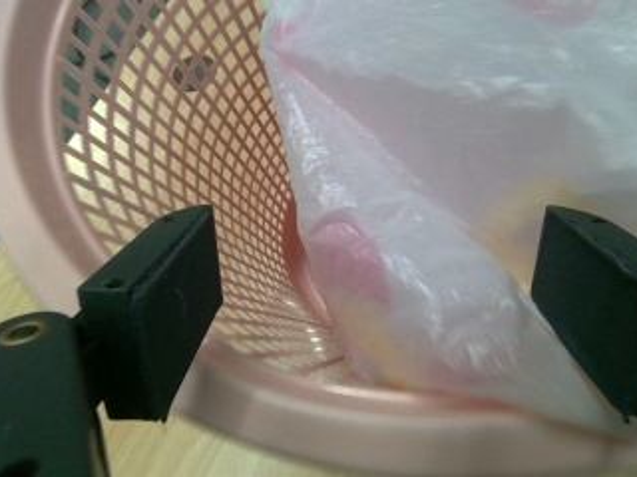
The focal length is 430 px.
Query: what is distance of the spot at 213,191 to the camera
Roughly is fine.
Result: around 24 cm
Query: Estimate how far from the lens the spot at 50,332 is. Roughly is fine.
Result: around 7 cm
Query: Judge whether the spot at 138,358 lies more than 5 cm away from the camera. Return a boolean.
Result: true
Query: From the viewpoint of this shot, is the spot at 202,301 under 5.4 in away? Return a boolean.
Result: true
